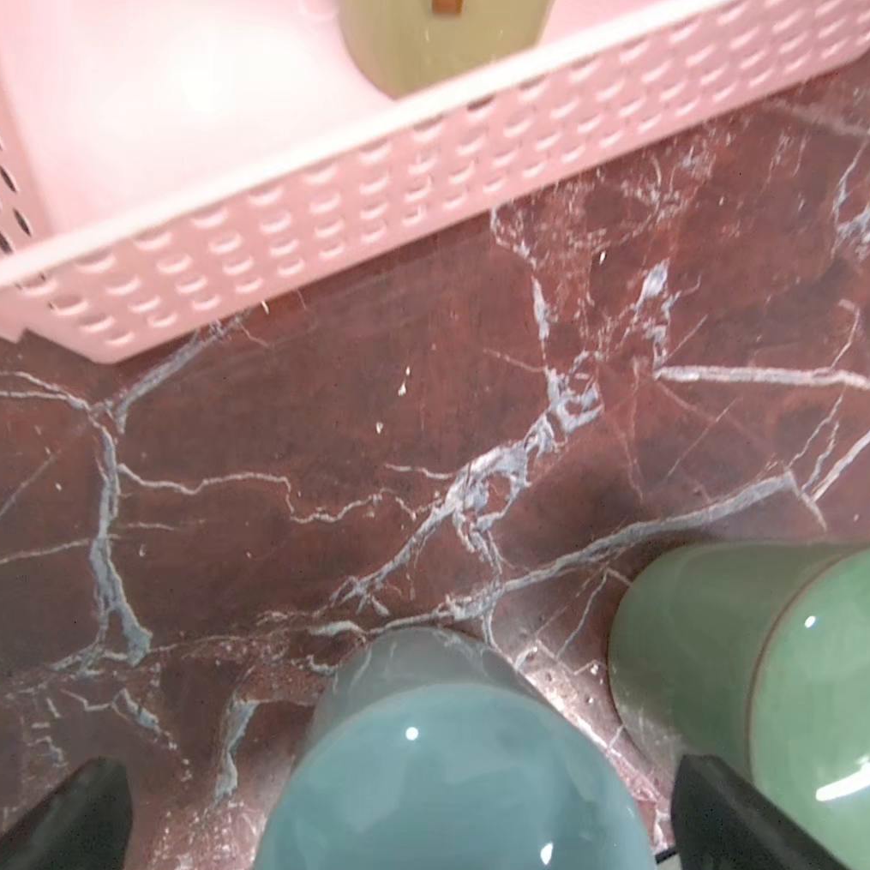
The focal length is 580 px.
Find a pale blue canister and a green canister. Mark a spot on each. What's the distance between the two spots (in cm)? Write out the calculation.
Pale blue canister: pixel (449, 798), depth ≈ 10.4 cm
Green canister: pixel (869, 703), depth ≈ 11.2 cm
Difference across the image ≈ 8.4 cm
Depth difference = 11.2 - 10.4 = 0.8 cm
Straight-line distance = √(difference across the image² + depth difference²) = √(8.4² + 0.8²) = 8.4 cm
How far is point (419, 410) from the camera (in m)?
0.21
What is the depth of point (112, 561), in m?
0.20
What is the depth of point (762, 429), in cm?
21.1
